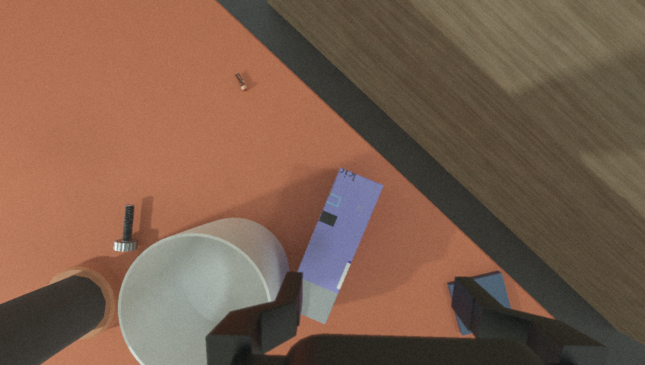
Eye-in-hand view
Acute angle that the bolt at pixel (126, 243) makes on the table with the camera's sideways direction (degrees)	84
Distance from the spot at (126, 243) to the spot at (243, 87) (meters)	0.230
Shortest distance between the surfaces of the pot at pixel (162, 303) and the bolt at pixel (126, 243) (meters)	0.053
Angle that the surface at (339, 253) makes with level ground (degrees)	0
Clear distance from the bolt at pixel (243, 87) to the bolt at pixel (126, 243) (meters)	0.190
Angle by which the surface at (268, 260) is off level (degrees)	89
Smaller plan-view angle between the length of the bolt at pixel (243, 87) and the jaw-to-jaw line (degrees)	59
